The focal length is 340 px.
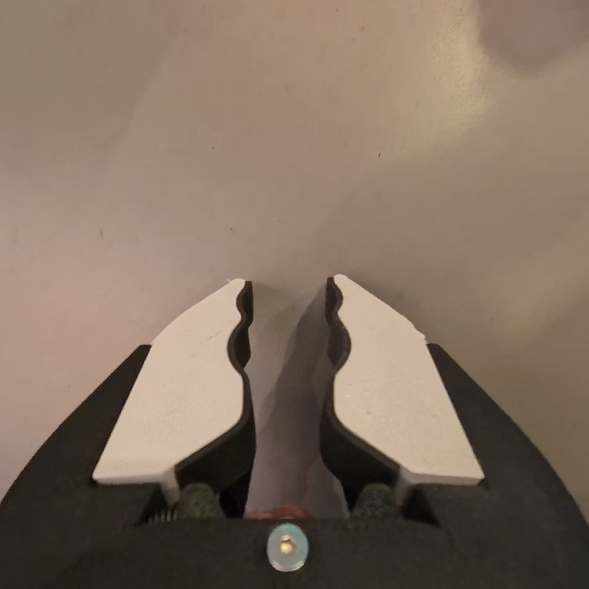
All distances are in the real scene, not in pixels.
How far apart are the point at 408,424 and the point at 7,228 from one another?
0.185 m

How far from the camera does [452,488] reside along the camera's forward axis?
0.194 ft

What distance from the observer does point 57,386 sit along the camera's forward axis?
152 millimetres

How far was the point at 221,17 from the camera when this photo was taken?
0.499 ft

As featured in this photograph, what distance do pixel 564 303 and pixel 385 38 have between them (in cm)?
13.1

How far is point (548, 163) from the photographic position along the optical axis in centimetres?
14.2

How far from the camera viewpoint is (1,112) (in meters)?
0.157

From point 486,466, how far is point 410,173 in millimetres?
117

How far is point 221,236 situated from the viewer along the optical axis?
15.0 centimetres

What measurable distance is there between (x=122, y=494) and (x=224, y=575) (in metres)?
0.024

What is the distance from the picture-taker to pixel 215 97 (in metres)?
0.151

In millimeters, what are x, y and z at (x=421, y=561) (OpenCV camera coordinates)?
(17, 37, 46)

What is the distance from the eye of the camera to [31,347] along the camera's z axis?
0.153 m

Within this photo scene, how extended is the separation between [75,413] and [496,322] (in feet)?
0.486

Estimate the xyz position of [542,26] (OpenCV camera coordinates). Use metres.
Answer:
(0.099, -0.107, 0.144)

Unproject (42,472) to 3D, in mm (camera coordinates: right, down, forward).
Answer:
(-46, 33, 60)

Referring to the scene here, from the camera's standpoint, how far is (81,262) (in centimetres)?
15.3
